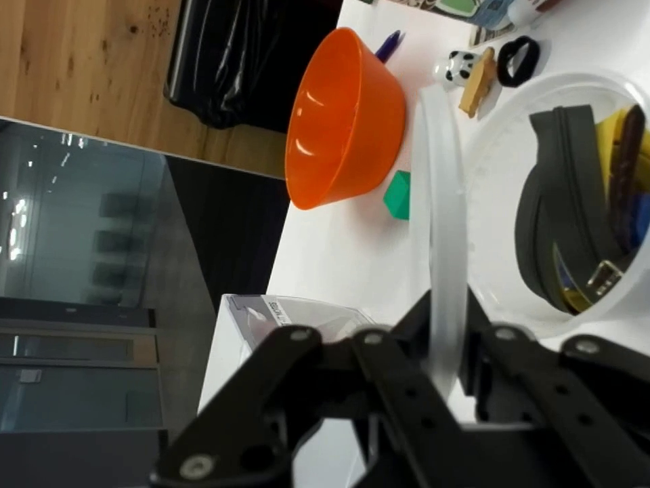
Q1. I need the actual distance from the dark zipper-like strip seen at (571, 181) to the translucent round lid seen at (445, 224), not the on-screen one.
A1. roughly 10 centimeters

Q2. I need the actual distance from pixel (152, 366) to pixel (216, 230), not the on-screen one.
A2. roughly 196 centimeters

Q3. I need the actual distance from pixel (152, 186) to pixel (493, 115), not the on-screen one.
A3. roughly 553 centimeters

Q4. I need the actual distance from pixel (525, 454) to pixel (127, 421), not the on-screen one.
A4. roughly 508 centimeters

